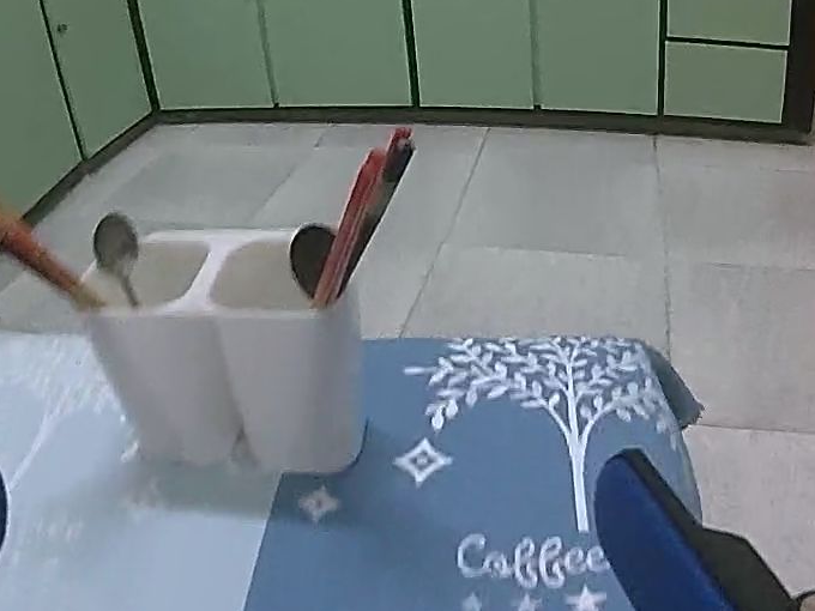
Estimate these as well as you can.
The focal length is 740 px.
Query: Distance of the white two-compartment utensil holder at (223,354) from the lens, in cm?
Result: It's roughly 37.1 cm from the lens.
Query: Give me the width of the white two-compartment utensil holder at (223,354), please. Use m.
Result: 0.142 m wide.
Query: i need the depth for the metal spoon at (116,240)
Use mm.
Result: I'd estimate 414 mm.
